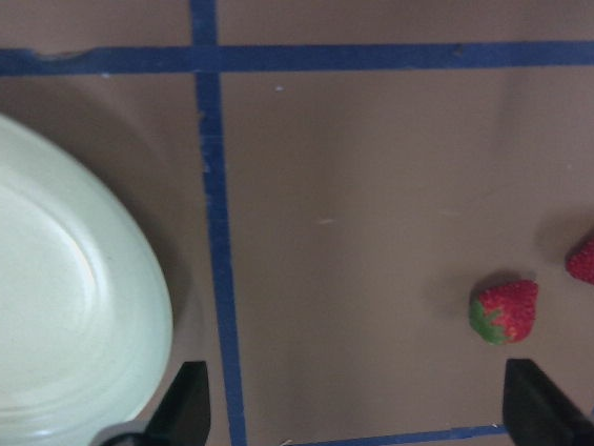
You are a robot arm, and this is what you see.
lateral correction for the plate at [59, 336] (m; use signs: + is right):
-0.141
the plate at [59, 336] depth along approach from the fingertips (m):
0.075
